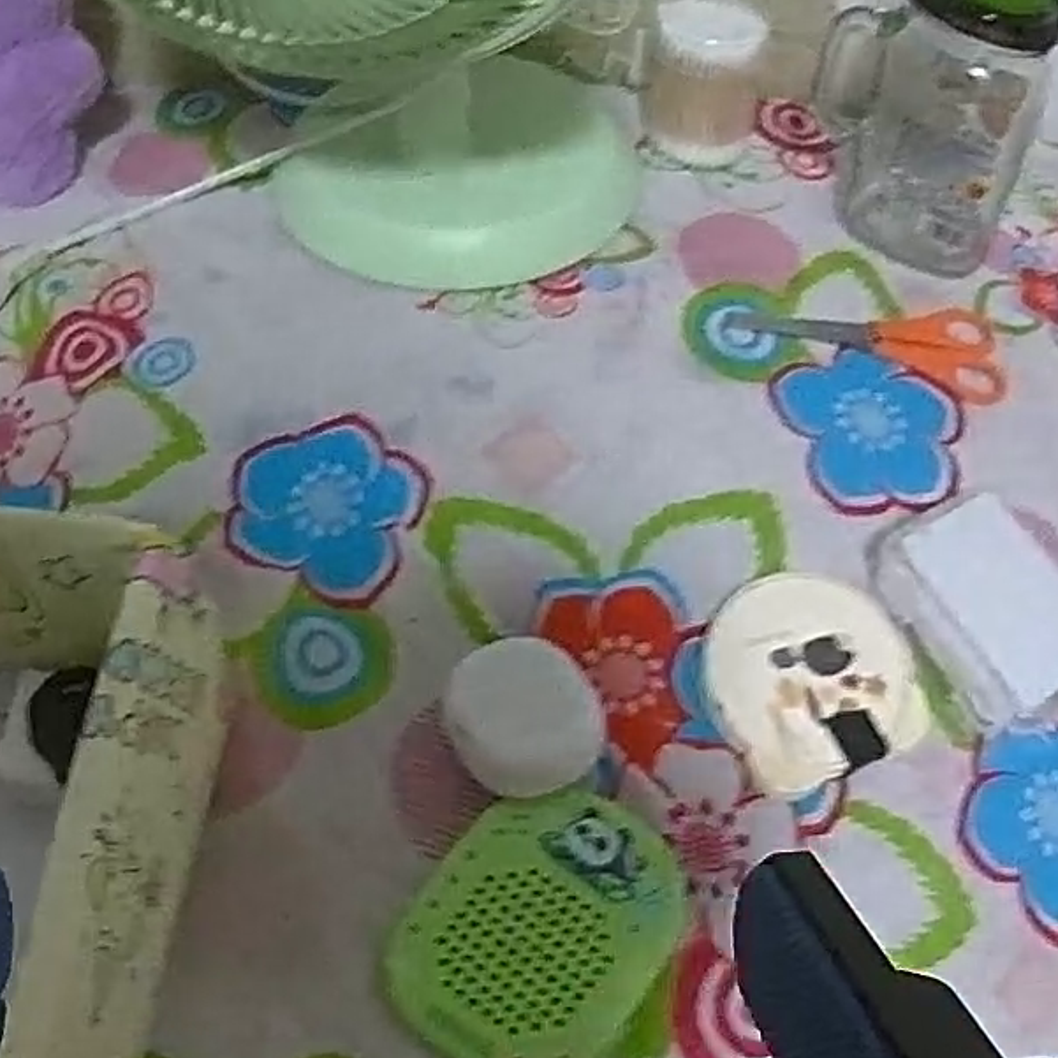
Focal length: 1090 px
The round cream compact lands on which side, left or right, if the image is flipped top-to-bottom?
1. right
2. left
1
Would denying that the white puck is to the left of the round cream compact be a mistake?
1. yes
2. no
1
Which way should the white flat box seen at (1004,597) slide to get farther from the centre of the photo, left or right?
1. right
2. left
1
Sorting the image centre and the white flat box seen at (1004,597) by x ascending, which comes first, the centre or the object?
1. the centre
2. the object
1
